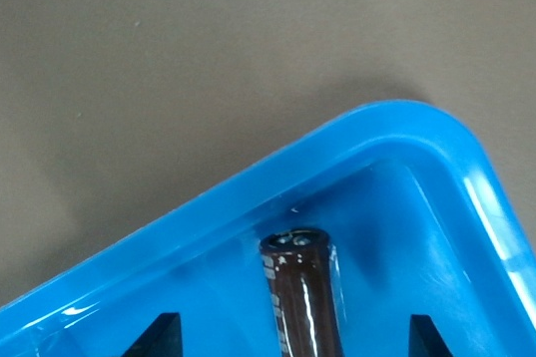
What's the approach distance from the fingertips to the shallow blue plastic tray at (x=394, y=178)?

0.8 cm from the fingertips.

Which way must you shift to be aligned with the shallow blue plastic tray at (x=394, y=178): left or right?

Right, that's it.

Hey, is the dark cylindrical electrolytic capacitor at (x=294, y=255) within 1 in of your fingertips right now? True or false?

False

